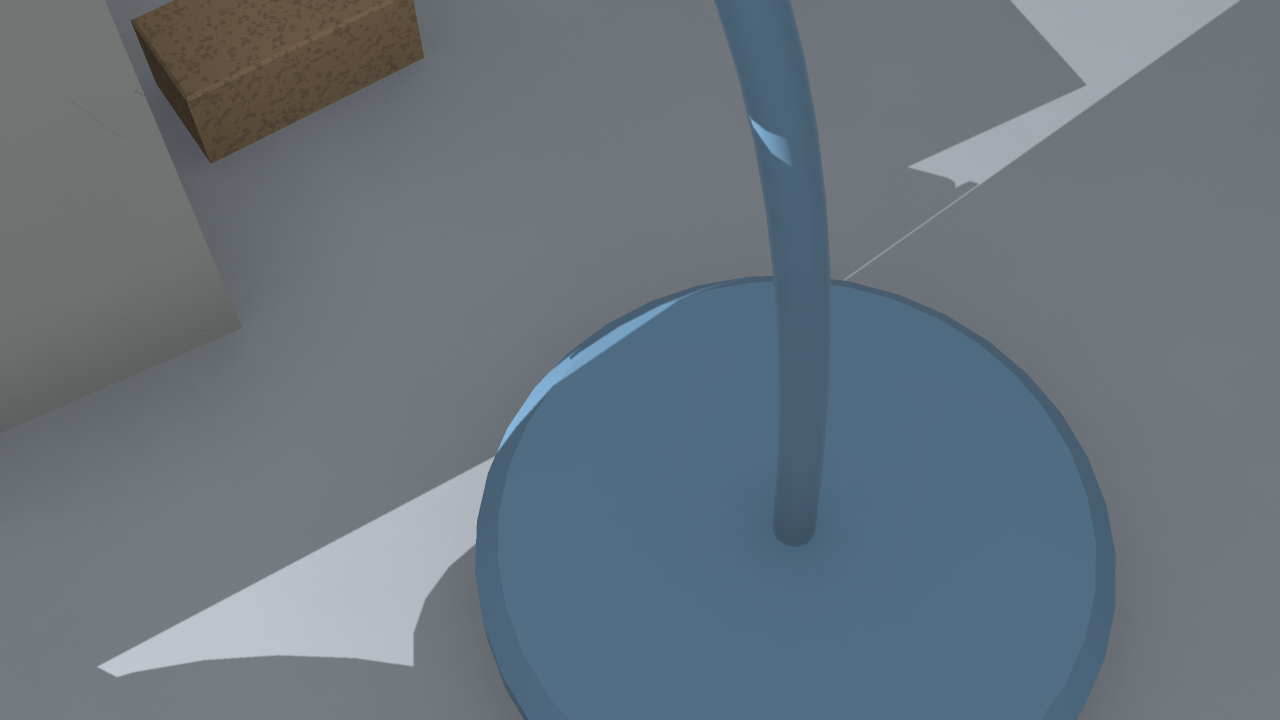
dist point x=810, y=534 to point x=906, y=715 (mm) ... 40
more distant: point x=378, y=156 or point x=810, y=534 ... point x=378, y=156
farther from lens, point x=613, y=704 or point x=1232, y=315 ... point x=1232, y=315
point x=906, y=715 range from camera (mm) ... 305
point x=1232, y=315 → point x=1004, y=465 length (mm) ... 79
